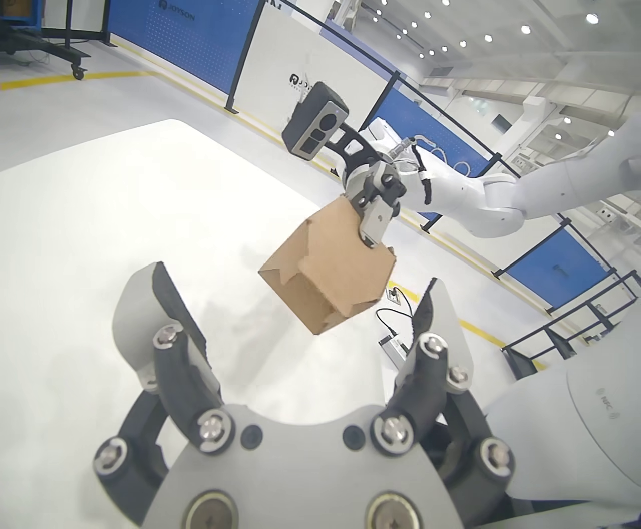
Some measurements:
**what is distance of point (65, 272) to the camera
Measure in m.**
I'd estimate 0.238 m.

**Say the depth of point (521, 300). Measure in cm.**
I'd estimate 328.0 cm.

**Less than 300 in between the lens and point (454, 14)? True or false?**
True

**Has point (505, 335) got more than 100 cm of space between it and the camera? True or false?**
True

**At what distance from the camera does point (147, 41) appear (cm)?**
Its depth is about 234.5 cm.

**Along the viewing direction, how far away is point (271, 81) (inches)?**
It's roughly 97.0 in from the lens.

